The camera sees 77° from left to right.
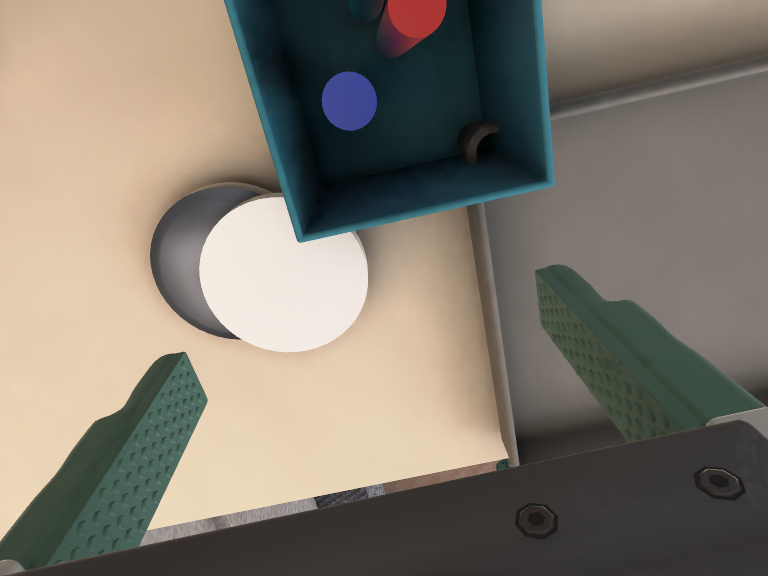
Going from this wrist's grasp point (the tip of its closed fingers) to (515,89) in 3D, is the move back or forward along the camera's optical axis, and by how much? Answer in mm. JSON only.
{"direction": "forward", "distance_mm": 32}

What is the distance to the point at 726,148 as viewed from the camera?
26.0cm

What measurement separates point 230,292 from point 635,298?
9.41 inches

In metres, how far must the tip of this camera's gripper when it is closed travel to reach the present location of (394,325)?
0.152

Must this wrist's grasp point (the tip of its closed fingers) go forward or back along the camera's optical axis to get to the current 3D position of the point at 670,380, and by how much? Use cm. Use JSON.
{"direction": "back", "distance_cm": 6.4}

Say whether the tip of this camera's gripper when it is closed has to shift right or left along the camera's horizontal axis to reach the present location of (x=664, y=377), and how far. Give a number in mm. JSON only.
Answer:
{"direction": "right", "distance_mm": 58}

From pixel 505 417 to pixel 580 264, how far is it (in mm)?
102

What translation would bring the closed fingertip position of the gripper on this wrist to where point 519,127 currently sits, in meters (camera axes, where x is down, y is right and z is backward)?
(-0.079, 0.060, -0.037)

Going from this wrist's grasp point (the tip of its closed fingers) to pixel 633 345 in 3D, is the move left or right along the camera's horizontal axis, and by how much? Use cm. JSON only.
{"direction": "right", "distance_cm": 5.8}

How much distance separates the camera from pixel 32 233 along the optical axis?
0.886 ft

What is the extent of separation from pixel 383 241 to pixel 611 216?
131 millimetres

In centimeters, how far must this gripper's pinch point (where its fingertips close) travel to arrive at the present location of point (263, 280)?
11.7

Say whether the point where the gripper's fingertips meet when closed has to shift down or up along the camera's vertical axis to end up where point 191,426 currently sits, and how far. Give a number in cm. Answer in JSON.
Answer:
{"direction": "down", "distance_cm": 2.5}

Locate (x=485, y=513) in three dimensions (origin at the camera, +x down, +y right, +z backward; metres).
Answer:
(0.027, 0.012, -0.057)

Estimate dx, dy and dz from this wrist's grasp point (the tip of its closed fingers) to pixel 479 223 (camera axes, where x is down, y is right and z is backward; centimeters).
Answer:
(-4.8, 5.4, -8.7)

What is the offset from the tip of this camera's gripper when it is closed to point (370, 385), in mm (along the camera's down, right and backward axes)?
(50, -3, -169)

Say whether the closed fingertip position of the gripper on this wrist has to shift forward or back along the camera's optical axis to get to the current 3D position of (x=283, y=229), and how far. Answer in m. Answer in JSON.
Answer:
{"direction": "forward", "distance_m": 0.090}

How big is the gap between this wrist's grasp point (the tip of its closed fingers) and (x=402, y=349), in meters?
0.162

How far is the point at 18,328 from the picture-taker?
293 millimetres

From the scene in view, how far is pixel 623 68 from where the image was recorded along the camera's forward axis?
0.250m
